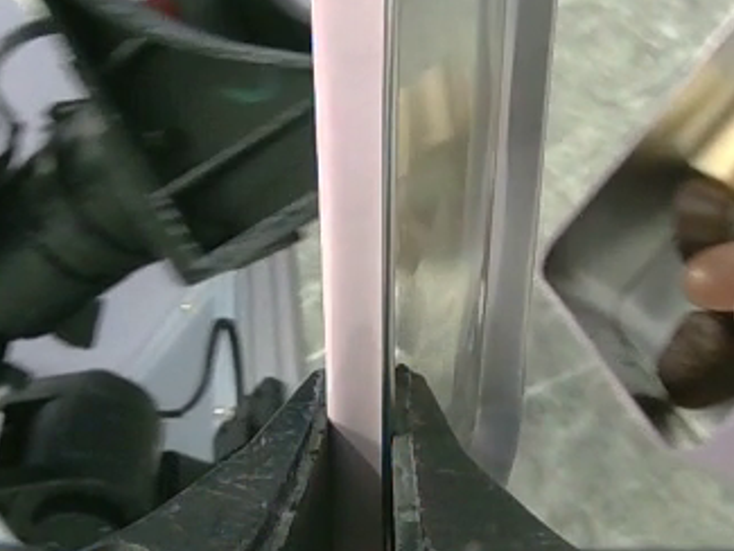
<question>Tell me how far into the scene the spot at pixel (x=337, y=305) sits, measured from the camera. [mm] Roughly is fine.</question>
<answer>Roughly 108 mm</answer>
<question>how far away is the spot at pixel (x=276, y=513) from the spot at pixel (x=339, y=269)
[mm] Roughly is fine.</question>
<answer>Roughly 30 mm</answer>
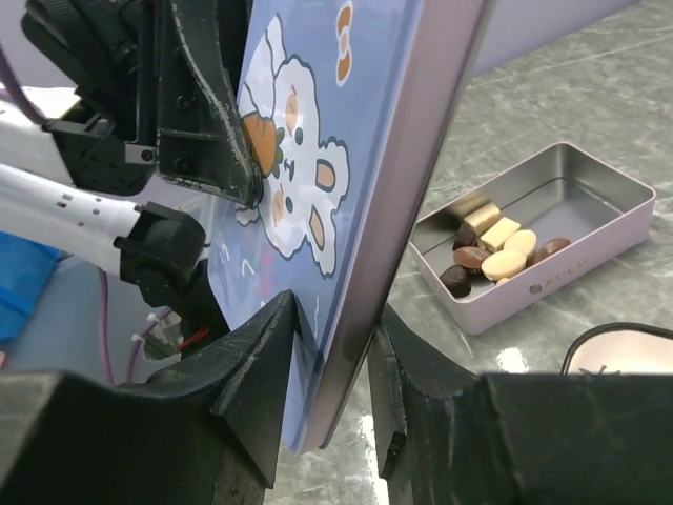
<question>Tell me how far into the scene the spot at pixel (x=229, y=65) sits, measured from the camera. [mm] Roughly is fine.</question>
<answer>Roughly 193 mm</answer>
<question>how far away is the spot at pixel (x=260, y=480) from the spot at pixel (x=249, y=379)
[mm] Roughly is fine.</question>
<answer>Roughly 25 mm</answer>
